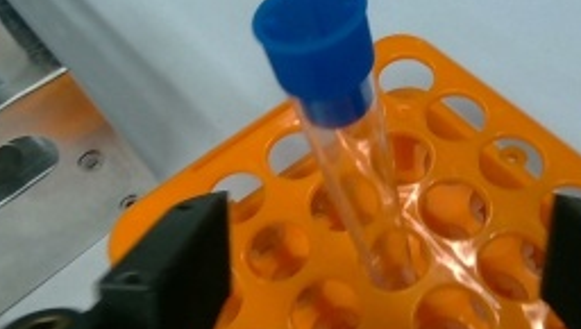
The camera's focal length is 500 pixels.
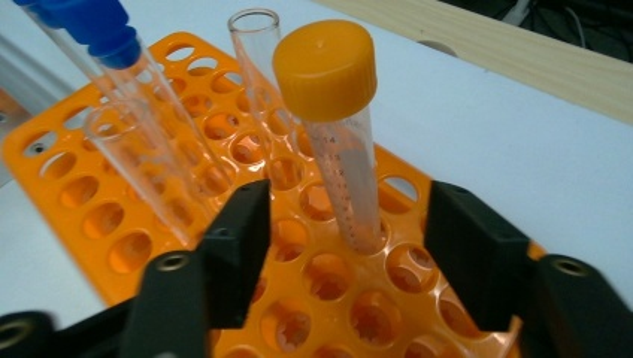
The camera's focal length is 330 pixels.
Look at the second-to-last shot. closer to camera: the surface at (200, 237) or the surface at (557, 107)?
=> The surface at (200, 237).
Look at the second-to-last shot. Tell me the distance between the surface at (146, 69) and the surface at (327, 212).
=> 0.157 metres.
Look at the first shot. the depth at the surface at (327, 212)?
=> 0.143 metres.
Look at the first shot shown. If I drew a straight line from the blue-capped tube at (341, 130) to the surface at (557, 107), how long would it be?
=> 0.156 metres.
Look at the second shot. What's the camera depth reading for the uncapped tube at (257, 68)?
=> 0.101 metres.
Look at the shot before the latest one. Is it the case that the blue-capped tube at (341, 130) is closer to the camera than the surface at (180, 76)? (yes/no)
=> Yes.
